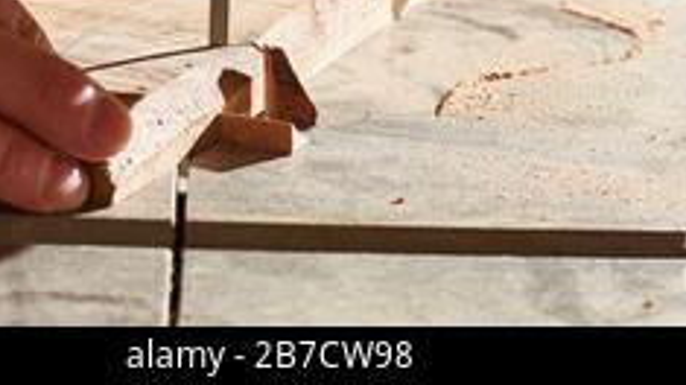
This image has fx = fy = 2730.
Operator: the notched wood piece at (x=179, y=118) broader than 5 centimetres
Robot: No
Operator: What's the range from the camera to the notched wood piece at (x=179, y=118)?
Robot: Approx. 73.3 centimetres
